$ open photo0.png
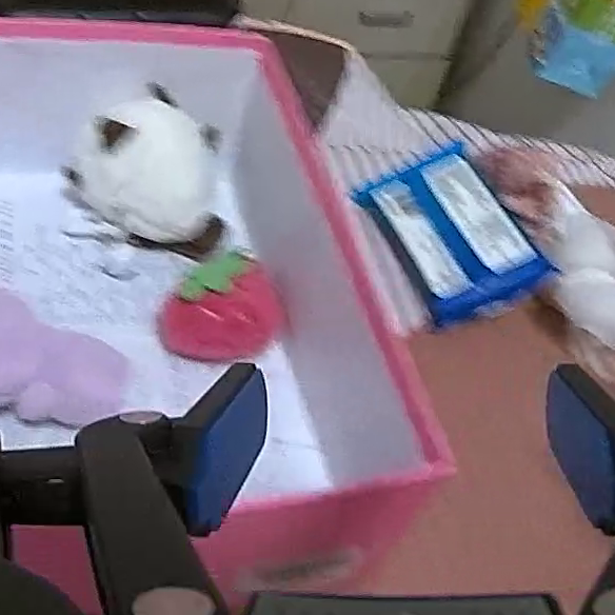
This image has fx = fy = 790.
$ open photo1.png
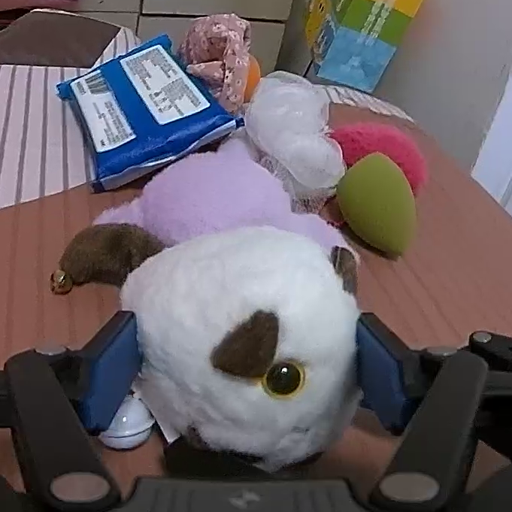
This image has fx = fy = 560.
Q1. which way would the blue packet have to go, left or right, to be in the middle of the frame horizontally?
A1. right

